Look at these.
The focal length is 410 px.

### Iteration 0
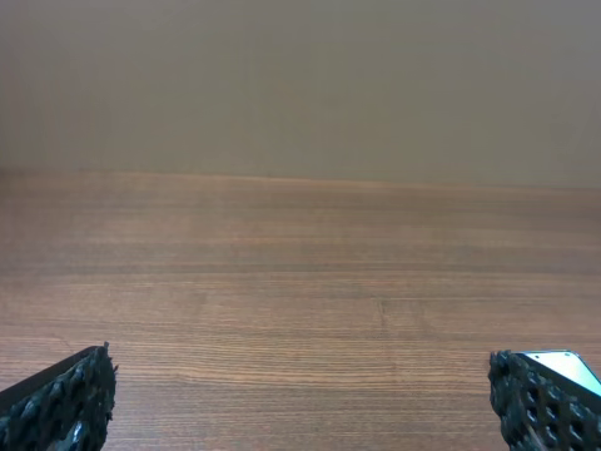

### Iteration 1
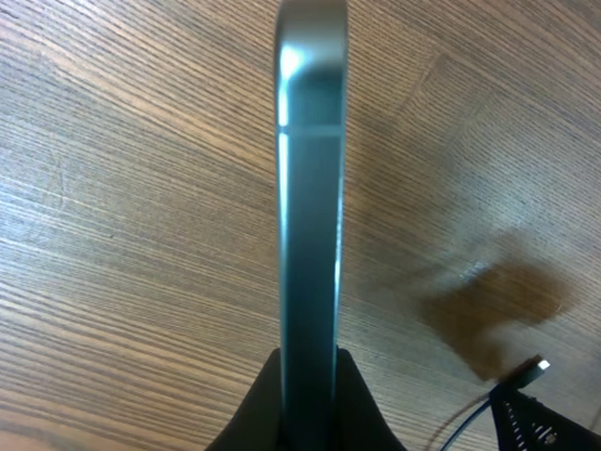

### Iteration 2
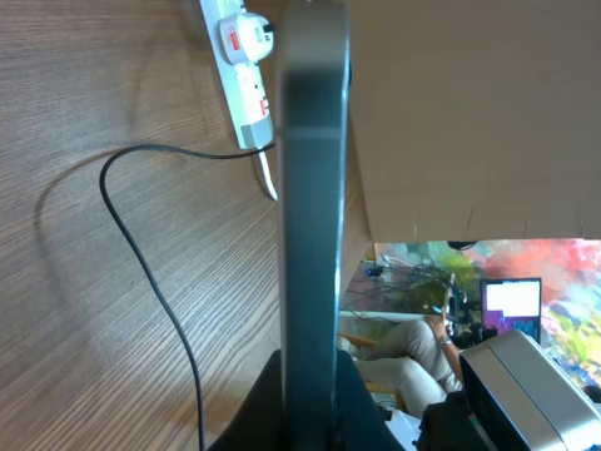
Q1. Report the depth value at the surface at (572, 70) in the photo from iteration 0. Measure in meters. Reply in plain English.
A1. It's 0.546 m away.

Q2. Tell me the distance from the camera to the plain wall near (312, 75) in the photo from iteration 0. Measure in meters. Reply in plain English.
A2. 0.556 m or so.

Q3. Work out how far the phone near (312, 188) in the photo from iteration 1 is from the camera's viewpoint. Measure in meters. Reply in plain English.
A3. Estimated at 0.053 m.

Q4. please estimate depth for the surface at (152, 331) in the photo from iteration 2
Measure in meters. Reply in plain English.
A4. It's 0.384 m away.

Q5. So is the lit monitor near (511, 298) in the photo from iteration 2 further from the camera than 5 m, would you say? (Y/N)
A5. N.

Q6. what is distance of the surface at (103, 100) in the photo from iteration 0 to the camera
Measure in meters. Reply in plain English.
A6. About 0.579 m.

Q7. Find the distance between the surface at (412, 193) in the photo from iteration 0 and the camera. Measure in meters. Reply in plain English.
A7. I'd say 0.596 m.

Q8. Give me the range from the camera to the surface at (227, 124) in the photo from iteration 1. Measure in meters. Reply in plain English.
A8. I'd say 0.208 m.

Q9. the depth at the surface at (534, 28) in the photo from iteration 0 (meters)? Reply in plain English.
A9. 0.520 m, roughly.

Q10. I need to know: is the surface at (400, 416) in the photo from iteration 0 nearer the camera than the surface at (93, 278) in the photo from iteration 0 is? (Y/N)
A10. Y.

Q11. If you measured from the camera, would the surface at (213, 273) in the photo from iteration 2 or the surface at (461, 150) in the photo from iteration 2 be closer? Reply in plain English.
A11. The surface at (213, 273) in the photo from iteration 2 sits closer.

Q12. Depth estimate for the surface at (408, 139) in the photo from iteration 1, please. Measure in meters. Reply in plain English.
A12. About 0.223 m.

